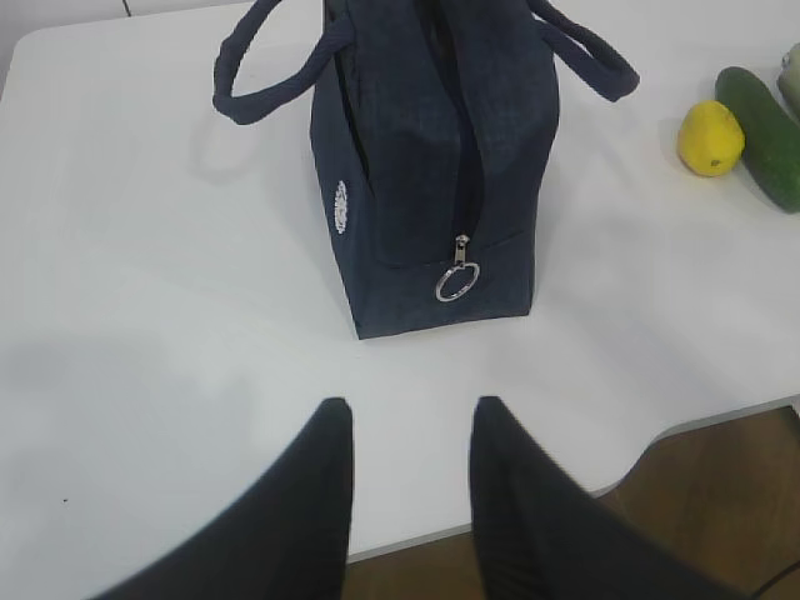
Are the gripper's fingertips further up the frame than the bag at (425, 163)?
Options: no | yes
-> no
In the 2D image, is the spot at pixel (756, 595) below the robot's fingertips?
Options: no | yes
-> yes
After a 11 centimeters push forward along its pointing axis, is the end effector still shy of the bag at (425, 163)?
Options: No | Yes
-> Yes
